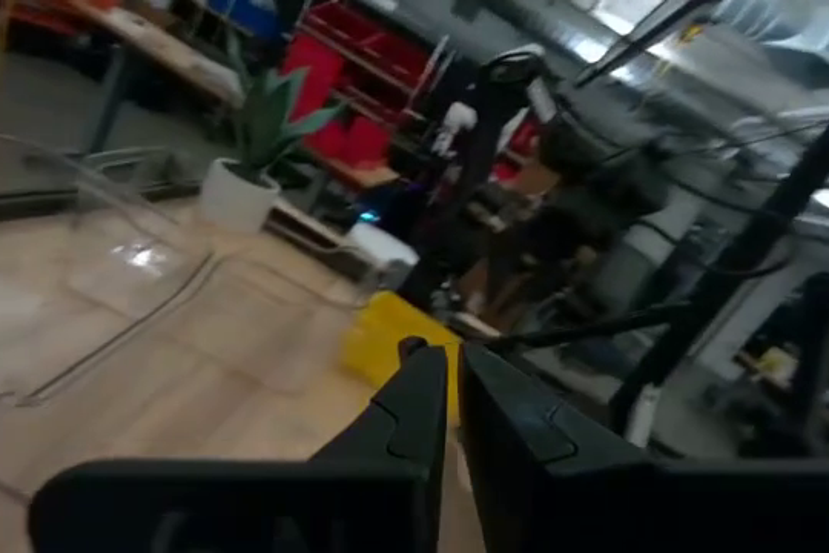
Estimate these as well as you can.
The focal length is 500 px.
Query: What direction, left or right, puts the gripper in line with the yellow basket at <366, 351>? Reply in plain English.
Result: Measured against the claw, the yellow basket at <366, 351> lies left.
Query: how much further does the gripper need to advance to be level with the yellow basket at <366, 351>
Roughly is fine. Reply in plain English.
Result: Depth-wise, along the approach, the yellow basket at <366, 351> lies in front of the fingers by 15 in.
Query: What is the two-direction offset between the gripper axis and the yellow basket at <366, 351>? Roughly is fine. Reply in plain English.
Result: In the tool frame, pointing the fingers straight at the yellow basket at <366, 351> calls for a shift of 2 in to the left and 8 in down.
